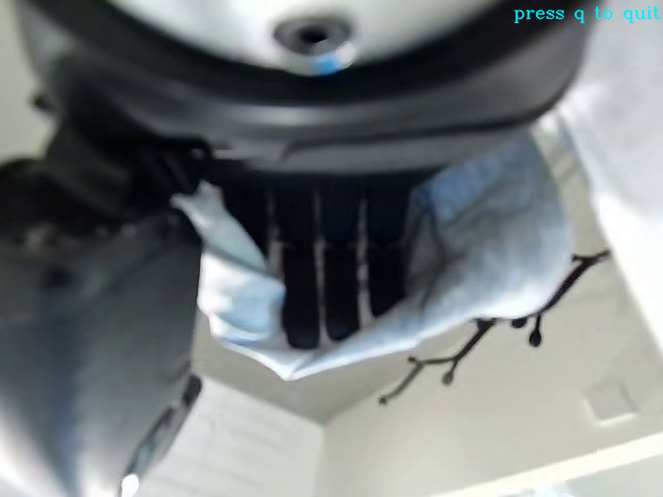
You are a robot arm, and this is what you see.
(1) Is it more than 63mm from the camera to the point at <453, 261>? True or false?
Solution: True.
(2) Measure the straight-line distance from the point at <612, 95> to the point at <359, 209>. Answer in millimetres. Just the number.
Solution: 68
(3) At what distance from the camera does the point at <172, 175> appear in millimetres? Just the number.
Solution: 64
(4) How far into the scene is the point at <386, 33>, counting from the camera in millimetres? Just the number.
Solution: 49
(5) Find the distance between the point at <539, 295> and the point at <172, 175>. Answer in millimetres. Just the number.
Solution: 102
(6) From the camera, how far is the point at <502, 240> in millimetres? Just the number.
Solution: 91
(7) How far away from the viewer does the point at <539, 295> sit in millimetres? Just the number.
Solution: 92
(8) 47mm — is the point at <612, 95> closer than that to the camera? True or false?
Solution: False.
